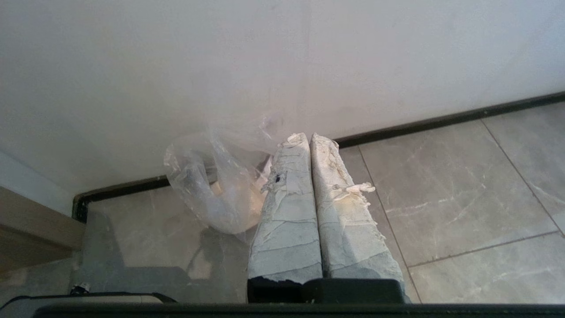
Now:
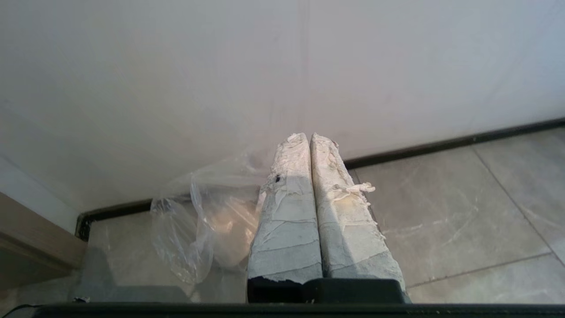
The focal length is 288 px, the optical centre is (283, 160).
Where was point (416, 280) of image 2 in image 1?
[419, 259]
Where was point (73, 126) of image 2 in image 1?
[56, 108]
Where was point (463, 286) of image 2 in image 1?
[466, 265]
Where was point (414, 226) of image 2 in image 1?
[419, 204]
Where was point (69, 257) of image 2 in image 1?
[68, 240]
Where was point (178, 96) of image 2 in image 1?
[168, 73]
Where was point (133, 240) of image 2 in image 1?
[132, 221]
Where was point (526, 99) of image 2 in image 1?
[546, 69]
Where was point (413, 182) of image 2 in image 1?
[419, 159]
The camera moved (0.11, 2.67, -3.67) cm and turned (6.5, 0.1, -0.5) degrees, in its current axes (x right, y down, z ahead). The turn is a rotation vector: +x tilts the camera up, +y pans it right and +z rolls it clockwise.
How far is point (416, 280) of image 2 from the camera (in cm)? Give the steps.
Same point in image 1: (419, 259)
Lens distortion: small
Without the rotation = (419, 259) rotated by (-6.5, -0.1, 0.5) degrees = (424, 298)
Disparity in y = 298 - 280 = 18 px
Pixels from centre = 298 - 160 = 138 px
Depth = (focal length × move down - pixels from centre × move ahead) / disparity = (288 × 2.67 - 138 × (-3.67)) / 18 = (768.96 - (-506.46)) / 18 = 1275.42 / 18 = 70.9 cm
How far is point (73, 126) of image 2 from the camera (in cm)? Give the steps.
Same point in image 1: (56, 108)
Lens distortion: small
Without the rotation = (56, 108) rotated by (-6.5, -0.1, 0.5) degrees = (59, 139)
Disparity in x = 59 - 73 = -14 px
Pixels from centre = 59 - 283 = -224 px
Depth = (focal length × move right - pixels from centre × move ahead) / disparity = (288 × 0.11 - (-224) × (-3.67)) / (-14) = (31.68 - 822.08) / (-14) = -790.4 / (-14) = 56.5 cm
